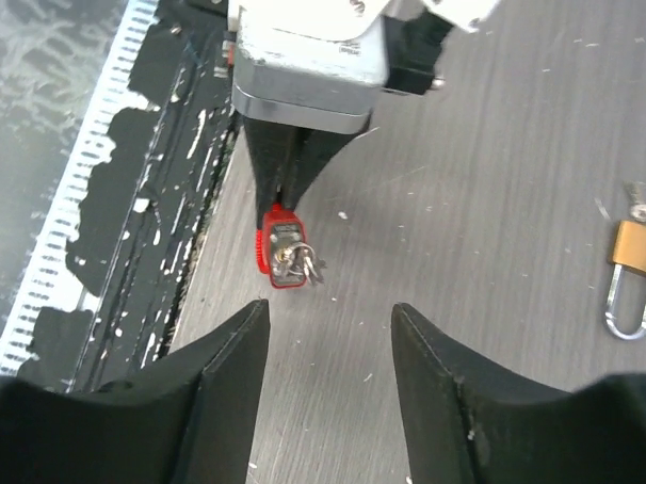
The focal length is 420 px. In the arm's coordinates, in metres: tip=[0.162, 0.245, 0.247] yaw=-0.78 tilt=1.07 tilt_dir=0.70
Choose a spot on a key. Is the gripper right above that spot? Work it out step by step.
Key: pixel (308, 261)
Where the gripper would land: (292, 328)
Gap right in the image: about -0.003 m
Gap up in the image: about 0.027 m
Image right, in the arm's axes = (cos(yaw), sin(yaw)) = (cos(-0.78), sin(-0.78)) = (0.711, -0.703)
Image up, in the arm's axes = (-sin(yaw), cos(yaw)) = (0.703, 0.711)
Move = gap right * image right + gap up * image up = -0.003 * (0.711, -0.703) + 0.027 * (0.703, 0.711) = (0.017, 0.021) m
Target = tip + move = (0.162, 0.245) + (0.017, 0.021) = (0.179, 0.266) m
Length of the move = sqrt(0.017^2 + 0.021^2) = 0.027 m
Lined up (within 0.02 m)? 0.027 >= 0.02, so no
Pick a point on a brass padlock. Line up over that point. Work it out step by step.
Brass padlock: pixel (640, 251)
Where the gripper would land: (292, 328)
Gap right in the image: about 0.339 m
Gap up in the image: about 0.075 m
Image right, in the arm's axes = (cos(yaw), sin(yaw)) = (cos(-0.78), sin(-0.78)) = (0.711, -0.703)
Image up, in the arm's axes = (-sin(yaw), cos(yaw)) = (0.703, 0.711)
Move = gap right * image right + gap up * image up = 0.339 * (0.711, -0.703) + 0.075 * (0.703, 0.711) = (0.294, -0.185) m
Target = tip + move = (0.162, 0.245) + (0.294, -0.185) = (0.456, 0.060) m
Length of the move = sqrt(0.294^2 + (-0.185)^2) = 0.347 m
Lined up before the move (within 0.02 m)? 0.347 >= 0.02, so no
